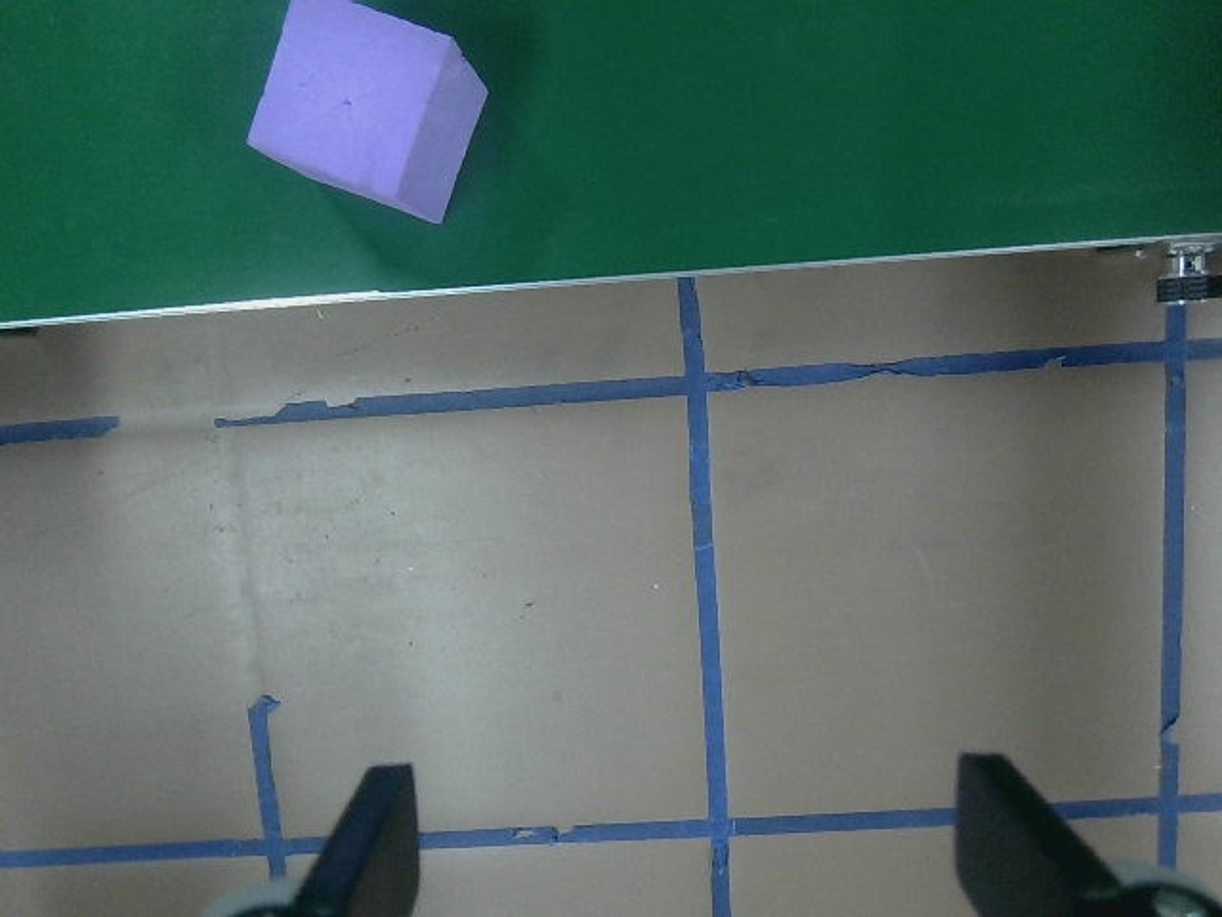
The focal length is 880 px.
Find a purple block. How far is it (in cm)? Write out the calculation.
Pixel: (365, 132)
Endpoints: (272, 68), (471, 140)
Size in the image = √((471 − 272)² + (140 − 68)²) = 212 px
True size ≈ 7.7 cm
Depth = focal length × true size / size in the image = 880 × 7.7 / 212 = 32.0 cm
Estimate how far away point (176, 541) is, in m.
0.472
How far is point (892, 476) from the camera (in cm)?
45.3
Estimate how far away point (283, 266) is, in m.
0.378
